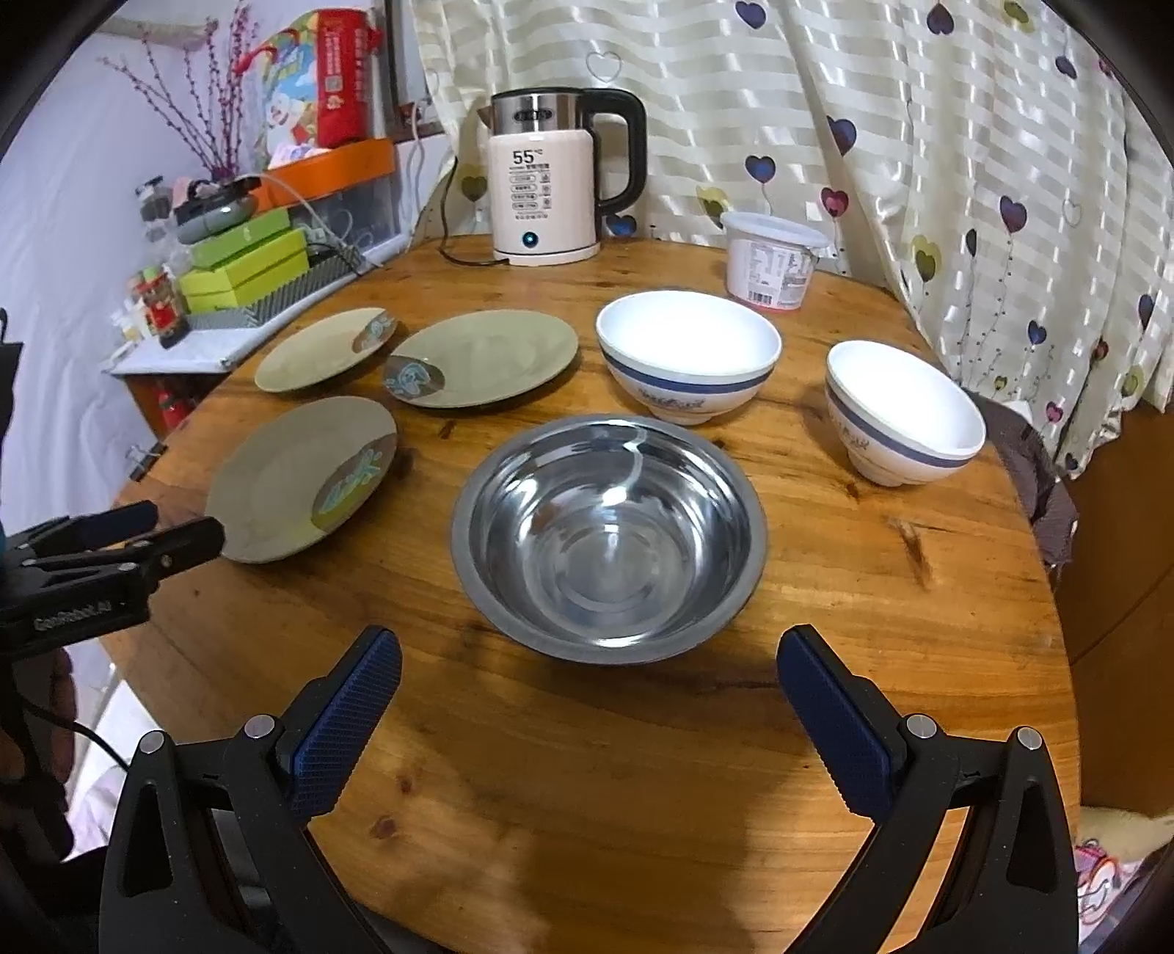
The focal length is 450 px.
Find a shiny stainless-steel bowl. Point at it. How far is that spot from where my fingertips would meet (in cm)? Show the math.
Where the fingertips would meet: pixel (590, 622), depth: about 12.9 cm
Shiny stainless-steel bowl: pixel (609, 541), depth: about 21.8 cm
Ahead = object depth - fingertip depth = 21.8 - 12.9 = 8.9 cm
Right of the fingertips: about 1.0 cm
Down from the fingertips: about -1.5 cm
Distance = sqrt(ahead^2 + right^2 + down^2) = sqrt(8.9^2 + 1.0^2 + (-1.5)^2) = 9.1 cm
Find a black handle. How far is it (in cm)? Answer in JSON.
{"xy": [637, 173], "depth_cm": 45.3}
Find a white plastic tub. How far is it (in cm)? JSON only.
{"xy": [772, 256], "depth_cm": 37.0}
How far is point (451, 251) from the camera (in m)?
0.597
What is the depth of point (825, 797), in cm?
12.9
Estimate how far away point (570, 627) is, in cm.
18.7
